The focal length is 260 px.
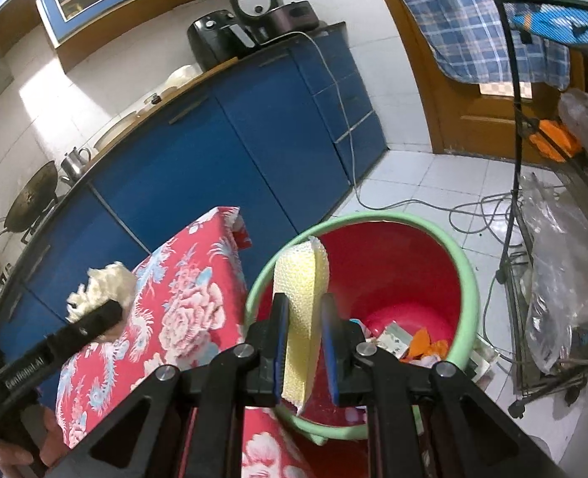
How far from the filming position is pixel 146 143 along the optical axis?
618 millimetres

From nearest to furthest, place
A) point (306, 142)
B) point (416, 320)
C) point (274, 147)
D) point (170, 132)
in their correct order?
point (416, 320) → point (170, 132) → point (274, 147) → point (306, 142)

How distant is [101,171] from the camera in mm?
551

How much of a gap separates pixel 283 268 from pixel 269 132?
2.783 ft

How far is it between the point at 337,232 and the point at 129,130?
2.078 ft

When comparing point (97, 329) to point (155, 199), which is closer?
point (97, 329)

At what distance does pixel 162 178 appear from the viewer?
2.231 ft

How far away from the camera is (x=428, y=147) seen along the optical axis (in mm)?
1176

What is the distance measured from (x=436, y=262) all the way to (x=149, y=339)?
37.4cm

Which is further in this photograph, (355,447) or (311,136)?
(311,136)

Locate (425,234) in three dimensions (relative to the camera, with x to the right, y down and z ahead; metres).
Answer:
(0.133, -0.004, 0.238)

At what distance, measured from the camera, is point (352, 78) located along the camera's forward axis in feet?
3.484

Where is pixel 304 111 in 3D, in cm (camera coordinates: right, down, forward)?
(3.8, -51.1, 94.5)

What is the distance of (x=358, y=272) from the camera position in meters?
0.362

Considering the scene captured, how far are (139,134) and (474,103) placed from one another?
128.9cm

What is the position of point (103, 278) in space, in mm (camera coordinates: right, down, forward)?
(-147, 31, 157)

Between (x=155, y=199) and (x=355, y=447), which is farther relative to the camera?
(x=155, y=199)

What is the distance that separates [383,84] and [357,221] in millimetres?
1132

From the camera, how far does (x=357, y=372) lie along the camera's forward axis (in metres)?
0.068

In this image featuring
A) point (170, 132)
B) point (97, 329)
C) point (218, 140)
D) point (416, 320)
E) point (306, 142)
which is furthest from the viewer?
point (306, 142)

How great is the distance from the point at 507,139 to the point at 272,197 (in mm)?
1096

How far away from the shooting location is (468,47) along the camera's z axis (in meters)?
0.619

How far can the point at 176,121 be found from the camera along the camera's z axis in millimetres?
654
